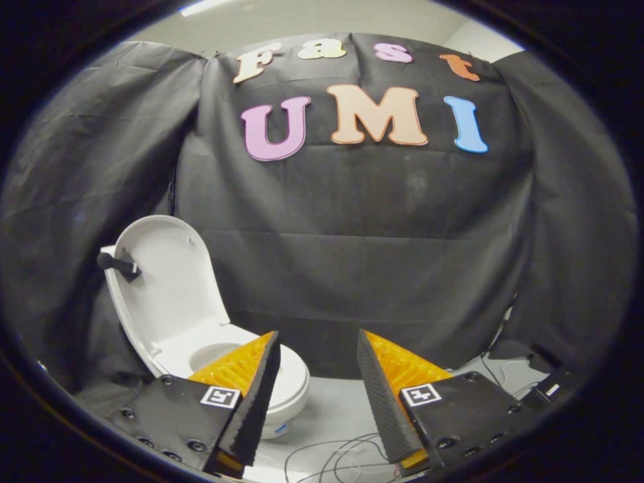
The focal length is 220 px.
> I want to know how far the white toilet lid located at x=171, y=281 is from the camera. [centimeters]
Roughly 54.0 cm
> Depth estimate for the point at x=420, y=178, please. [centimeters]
Roughly 68.2 cm
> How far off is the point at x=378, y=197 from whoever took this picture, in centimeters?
Roughly 72.4 cm
